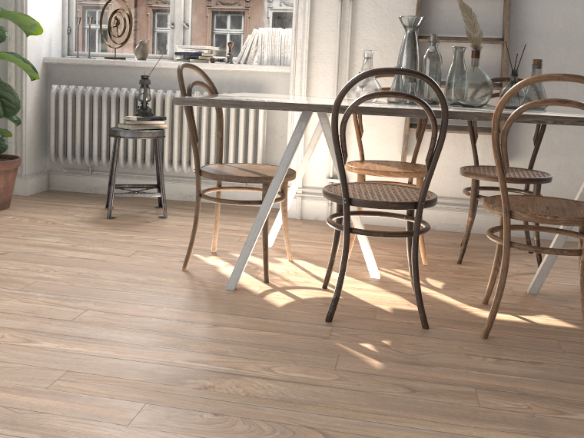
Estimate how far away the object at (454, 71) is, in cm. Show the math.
Edges: (461, 46), (450, 104)
Real span ≈ 26.3 cm
Span in the image = sqrt((461 - 450)^2 + (104 - 46)^2) = 59 px
Focal length ≈ 680 px
Distance = focal length * real span / span in the image = 680 * 26.3 / 59 = 303.1 cm
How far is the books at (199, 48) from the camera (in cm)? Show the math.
Edges: (175, 48), (218, 49)
Real span ≈ 29.7 cm
Span in the image = sqrt((218 - 175)^2 + (49 - 48)^2) = 43 px
Distance = focal length * real span / span in the image = 680 * 29.7 / 43 = 469.7 cm
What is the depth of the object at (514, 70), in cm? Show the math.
Edges: (524, 44), (518, 106)
Real span ≈ 26.3 cm
Span in the image = sqrt((524 - 518)^2 + (106 - 44)^2) = 62 px
Distance = focal length * real span / span in the image = 680 * 26.3 / 62 = 288.5 cm
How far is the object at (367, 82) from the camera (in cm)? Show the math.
Edges: (364, 49), (364, 95)
Real span ≈ 19.3 cm
Span in the image = 95 - 49 = 46 px
Distance = focal length * real span / span in the image = 680 * 19.3 / 46 = 285.3 cm
